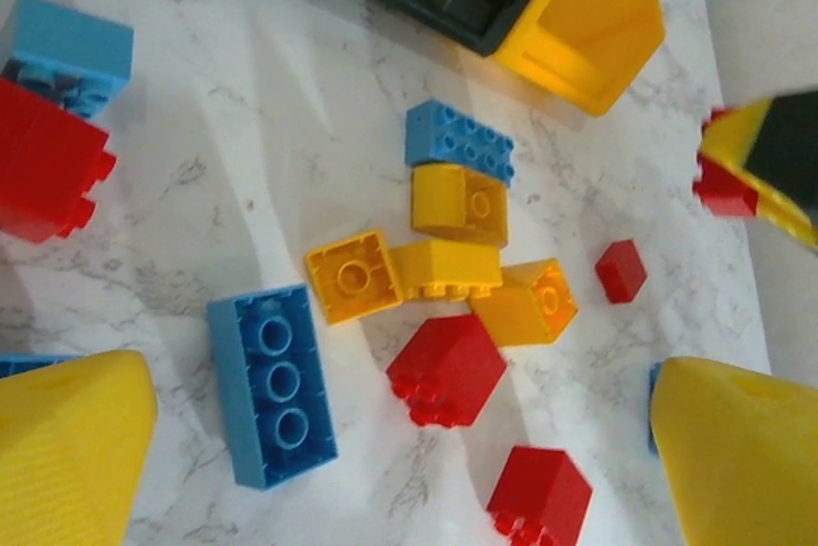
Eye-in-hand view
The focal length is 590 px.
Forward gap along the gripper's pointing direction between gripper tips and the big red block near (x=8, y=151)? Roughly is fine. Reply in plain English.
Looks like 70 mm.
Before grasping the big red block near (x=8, y=151), what lateral and vertical alignment move is needed? Roughly is fine. Reply in plain English.
104 mm left and 8 mm up, then it's aligned.
Horizontal and vertical move so the jaws point at the long blue lego near (x=271, y=386)? Roughly is fine. Reply in plain English.
That's 47 mm left and 87 mm down.
how far ahead of the gripper tips is the long blue lego near (x=271, y=386) along its axis
Roughly is fine. Reply in plain English.
Roughly 80 mm.
